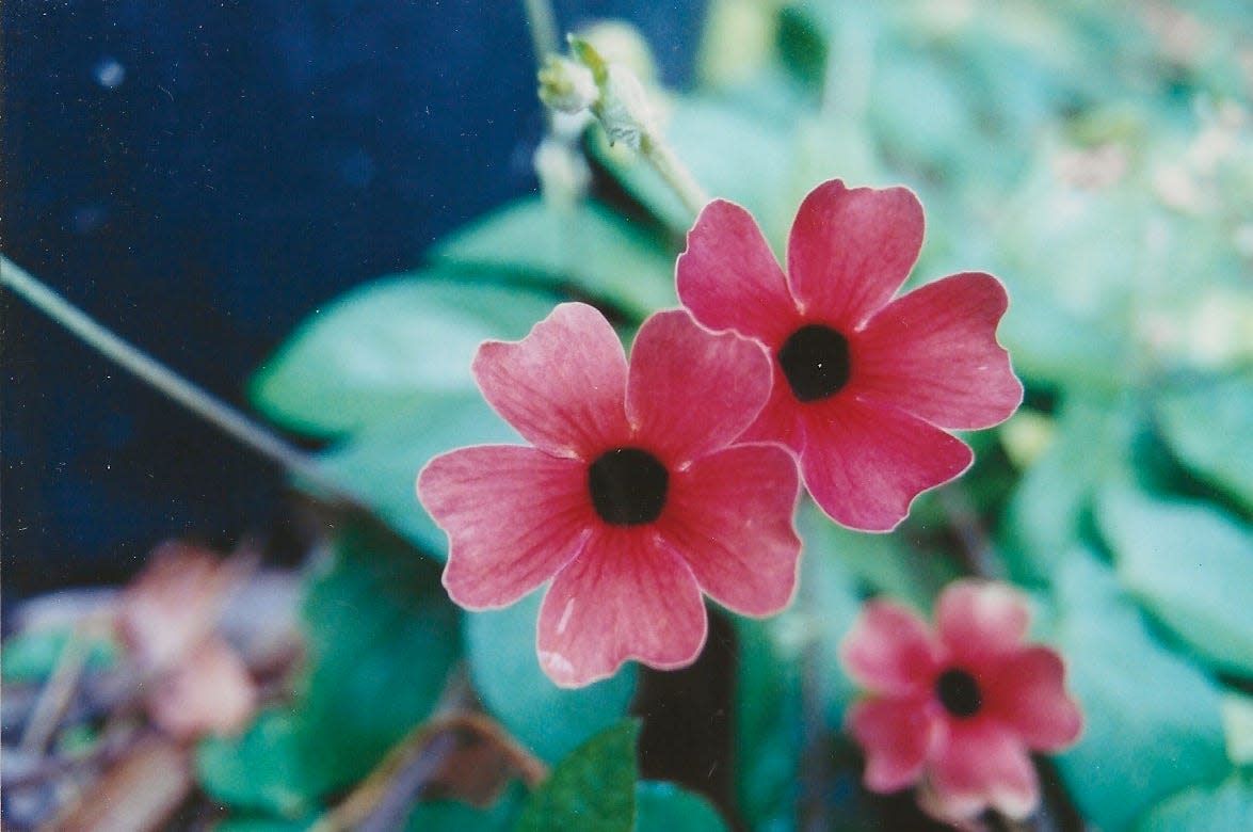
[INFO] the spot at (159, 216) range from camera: 0.195 meters
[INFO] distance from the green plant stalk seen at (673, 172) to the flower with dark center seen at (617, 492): 0.034 meters
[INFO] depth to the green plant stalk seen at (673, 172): 0.134 meters
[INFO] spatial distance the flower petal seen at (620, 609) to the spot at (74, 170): 0.111 meters
